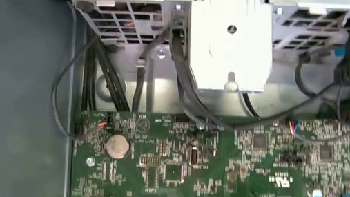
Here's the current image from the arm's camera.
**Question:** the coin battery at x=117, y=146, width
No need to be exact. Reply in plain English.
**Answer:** I'd say 2 centimetres.

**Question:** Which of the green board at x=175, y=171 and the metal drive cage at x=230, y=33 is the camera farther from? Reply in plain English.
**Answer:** Looks like the green board.

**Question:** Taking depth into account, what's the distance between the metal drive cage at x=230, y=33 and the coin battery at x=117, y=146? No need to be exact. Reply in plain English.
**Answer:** Roughly 13 centimetres in a straight line.

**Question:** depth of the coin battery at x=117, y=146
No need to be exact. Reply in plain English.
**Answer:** Roughly 23 centimetres.

